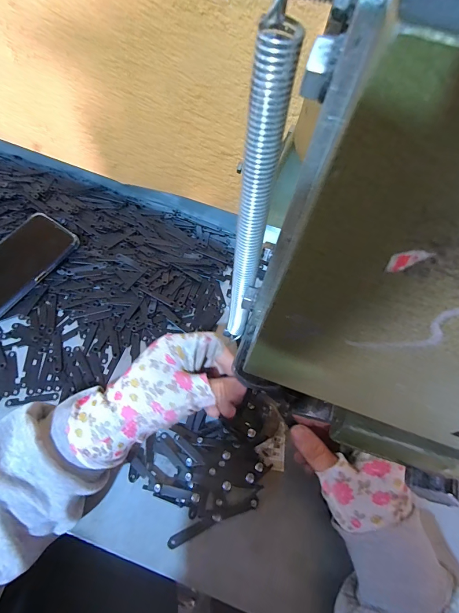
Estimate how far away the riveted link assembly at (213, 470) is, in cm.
31.4
